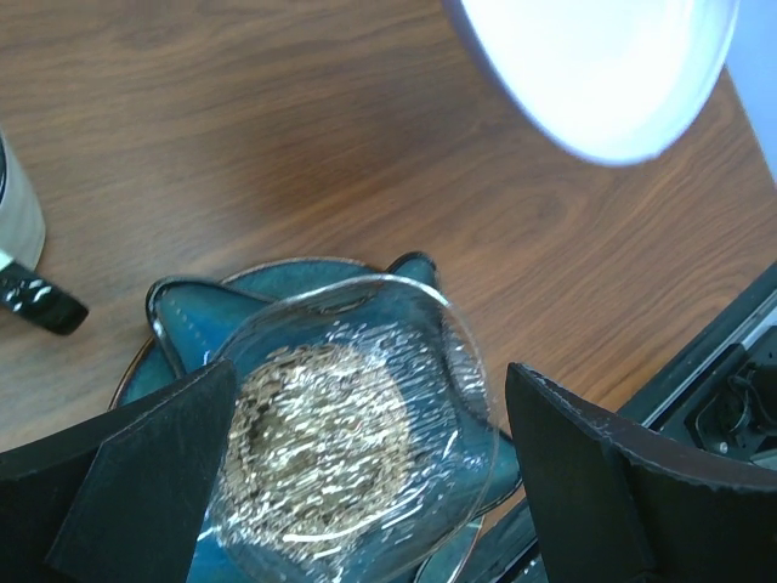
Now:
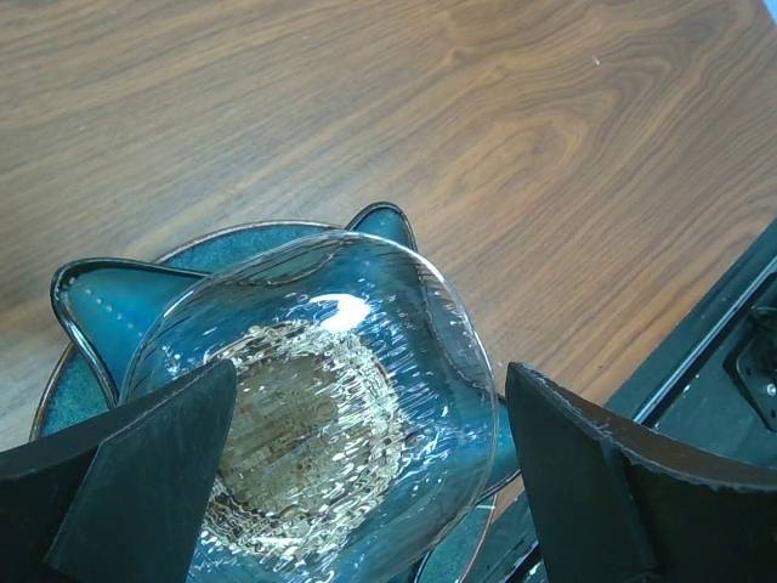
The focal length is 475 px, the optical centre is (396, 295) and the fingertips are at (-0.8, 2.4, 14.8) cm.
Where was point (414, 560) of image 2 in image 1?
[415, 564]
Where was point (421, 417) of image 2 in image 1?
[431, 440]
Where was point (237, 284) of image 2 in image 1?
[296, 311]
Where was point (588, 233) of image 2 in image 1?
[579, 292]
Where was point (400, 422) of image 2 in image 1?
[410, 443]
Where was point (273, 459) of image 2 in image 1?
[300, 465]
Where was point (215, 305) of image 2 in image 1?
[276, 326]
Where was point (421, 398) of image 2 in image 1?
[432, 424]
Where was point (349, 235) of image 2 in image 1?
[392, 279]
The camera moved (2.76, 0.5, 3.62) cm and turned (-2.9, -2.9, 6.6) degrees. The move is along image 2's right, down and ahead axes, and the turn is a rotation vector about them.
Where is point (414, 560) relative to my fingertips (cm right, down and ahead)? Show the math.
Same point in image 1: (415, 564)
Lens distortion: small
Corrected for the turn = (415, 564) rotated by (2.9, 2.9, -6.6) degrees = (467, 529)
Parallax in x = 467 - 414 = 53 px
Pixels from centre = 467 - 396 = 71 px
Depth = (focal length · move right - pixels from centre · move ahead) / parallax = (475 · 2.76 - 71 · 3.62) / 53 = (1311 - 257.02) / 53 = 1053.98 / 53 = 19.9 cm
Right of the camera ≈ 0.8 cm
Down from the camera ≈ 11.3 cm
From the fingertips = (right, down, depth) - fingertips = (0.8, 11.3, 19.9) - (-0.8, 2.4, 14.8) = (1.6, 8.9, 5.1) cm
Between the fingers? no
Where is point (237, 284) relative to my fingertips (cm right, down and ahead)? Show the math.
Same point in image 1: (296, 311)
Lens distortion: small
Corrected for the turn = (296, 311) rotated by (2.9, 2.9, -6.6) degrees = (322, 297)
Parallax in x = 322 - 237 = 85 px
Pixels from centre = 322 - 396 = -74 px
Depth = (focal length · move right - pixels from centre · move ahead) / parallax = (475 · 2.76 - (-74) · 3.62) / 85 = (1311 - (-267.88)) / 85 = 1578.88 / 85 = 18.6 cm
Right of the camera = (x - centre x) · depth / focal length = (237 - 396) · 18.6 / 475 = -6.2 cm
Down from the camera = (y - centre y) · depth / focal length = (284 - 295) · 18.6 / 475 = -0.4 cm
From the fingertips = (right, down, depth) - fingertips = (-6.2, -0.4, 18.6) - (-0.8, 2.4, 14.8) = (-5.4, -2.8, 3.8) cm
Between the fingers? no
